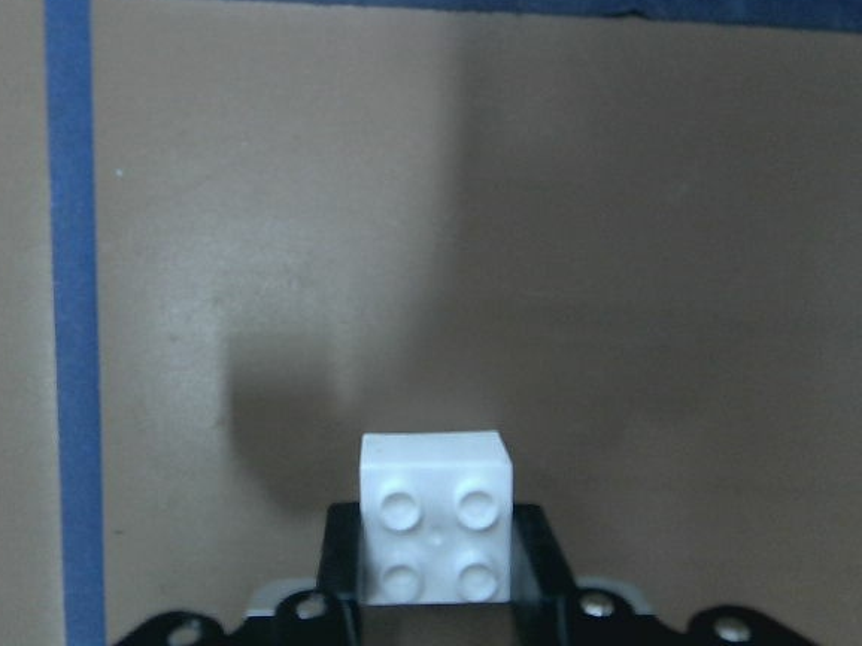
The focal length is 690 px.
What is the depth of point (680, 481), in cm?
17.4
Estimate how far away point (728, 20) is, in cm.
15.8
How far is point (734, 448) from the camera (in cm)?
17.3
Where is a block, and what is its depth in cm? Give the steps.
Pixel: (436, 488)
Endpoints: (362, 520), (510, 516)
Span in the image = √((510 − 362)² + (520 − 516)²) = 148 px
Real span ≈ 3.2 cm
Depth = focal length × real span / span in the image = 690 × 3.2 / 148 = 14.9 cm
